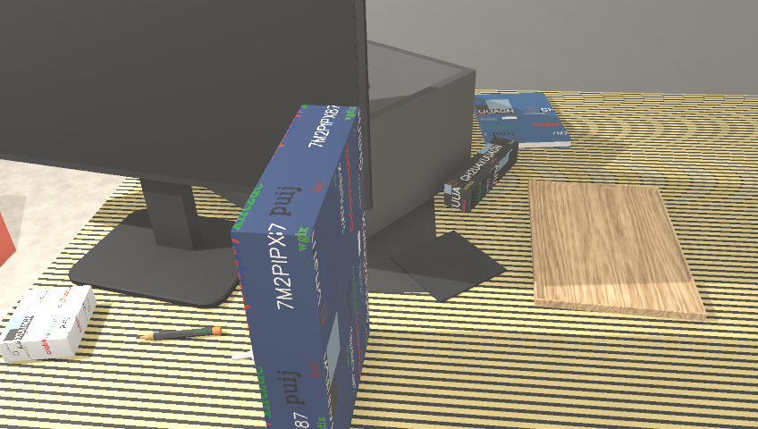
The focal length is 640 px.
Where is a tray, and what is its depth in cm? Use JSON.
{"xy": [608, 251], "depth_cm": 82.2}
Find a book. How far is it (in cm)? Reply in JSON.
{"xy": [520, 120], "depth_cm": 113.4}
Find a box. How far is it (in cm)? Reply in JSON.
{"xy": [47, 323], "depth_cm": 69.6}
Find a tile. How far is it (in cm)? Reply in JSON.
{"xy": [448, 265], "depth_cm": 80.6}
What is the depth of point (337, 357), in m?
0.517
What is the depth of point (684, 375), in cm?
65.0
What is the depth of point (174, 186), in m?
0.781
